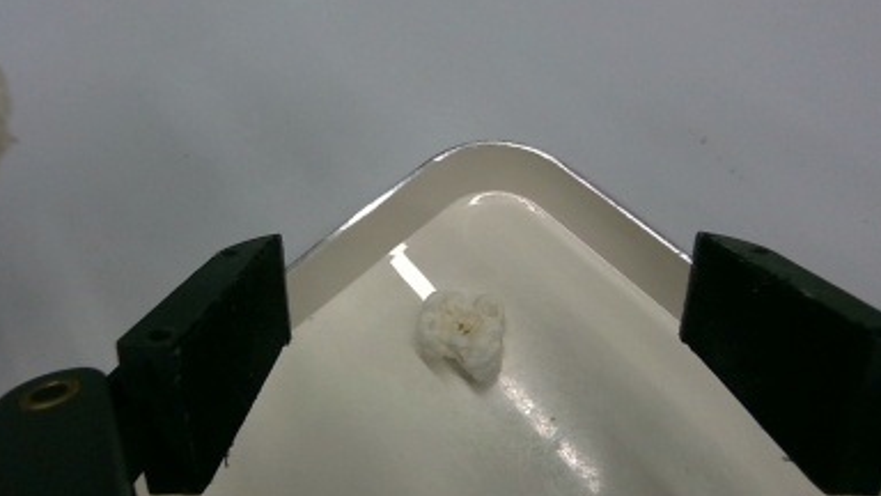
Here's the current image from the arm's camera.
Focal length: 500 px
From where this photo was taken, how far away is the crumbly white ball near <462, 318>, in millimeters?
135 mm.
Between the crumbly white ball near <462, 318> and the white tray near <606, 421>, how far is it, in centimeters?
4.6 cm.
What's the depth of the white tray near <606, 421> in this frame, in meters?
0.130 m.
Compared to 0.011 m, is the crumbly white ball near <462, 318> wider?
Yes.
